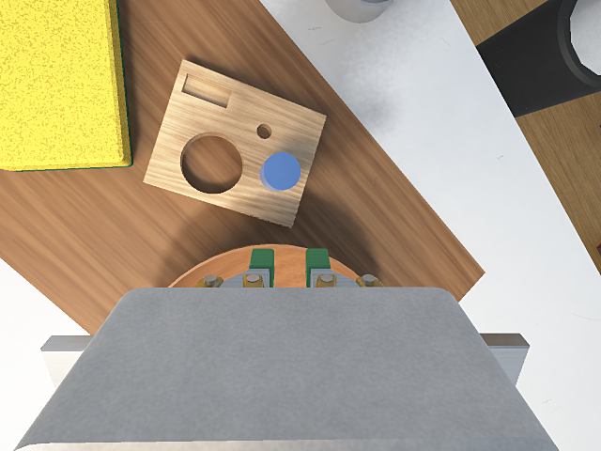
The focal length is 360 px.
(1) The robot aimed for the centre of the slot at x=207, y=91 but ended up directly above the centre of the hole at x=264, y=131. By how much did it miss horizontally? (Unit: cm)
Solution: 4
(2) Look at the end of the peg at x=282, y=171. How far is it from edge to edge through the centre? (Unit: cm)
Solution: 2
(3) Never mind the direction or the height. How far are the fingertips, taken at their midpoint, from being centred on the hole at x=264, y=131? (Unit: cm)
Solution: 7
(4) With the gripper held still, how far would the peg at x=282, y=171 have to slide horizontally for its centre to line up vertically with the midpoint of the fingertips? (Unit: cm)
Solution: 5
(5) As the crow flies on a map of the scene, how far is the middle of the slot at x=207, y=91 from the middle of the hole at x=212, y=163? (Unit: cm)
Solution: 5
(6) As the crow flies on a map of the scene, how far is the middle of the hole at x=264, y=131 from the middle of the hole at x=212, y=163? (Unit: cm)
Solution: 4
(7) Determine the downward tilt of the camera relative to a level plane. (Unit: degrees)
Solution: 77
